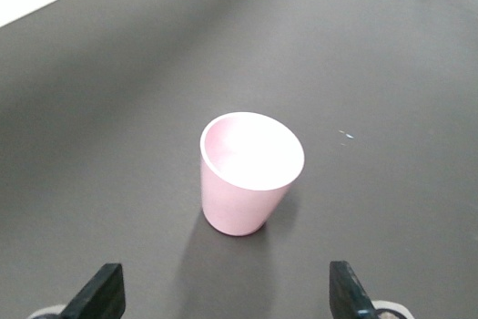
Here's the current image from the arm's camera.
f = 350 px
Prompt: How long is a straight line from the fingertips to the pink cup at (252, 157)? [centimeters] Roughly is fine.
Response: Approx. 15 cm.

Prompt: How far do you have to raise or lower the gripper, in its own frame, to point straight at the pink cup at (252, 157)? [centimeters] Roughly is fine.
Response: Up: 5 cm.

